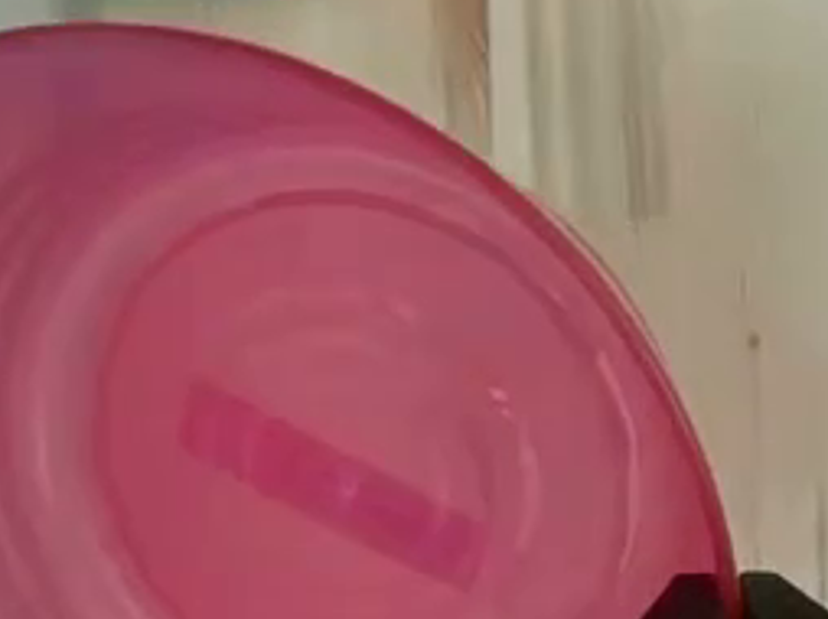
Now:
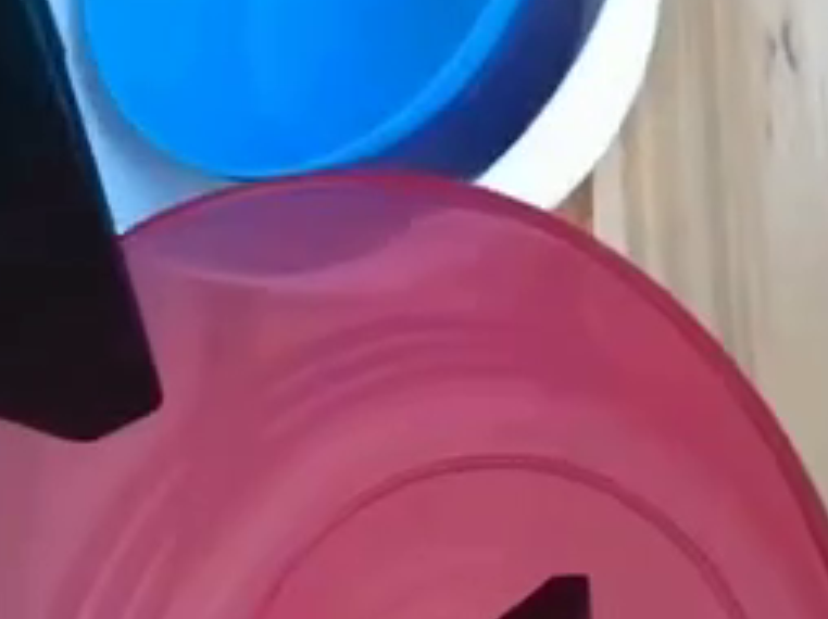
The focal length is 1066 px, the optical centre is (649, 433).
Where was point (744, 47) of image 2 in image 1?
out of view
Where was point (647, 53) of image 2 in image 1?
out of view
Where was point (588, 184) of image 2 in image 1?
out of view
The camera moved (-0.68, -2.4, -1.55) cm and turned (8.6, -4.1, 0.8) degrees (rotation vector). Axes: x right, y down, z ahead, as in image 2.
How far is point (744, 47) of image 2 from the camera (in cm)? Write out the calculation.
Match in image 1: out of view, so can't triangulate
Depth by eye ≈ 25.7 cm
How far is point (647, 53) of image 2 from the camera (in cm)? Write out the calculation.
Match in image 1: out of view, so can't triangulate
Depth by eye ≈ 25.7 cm
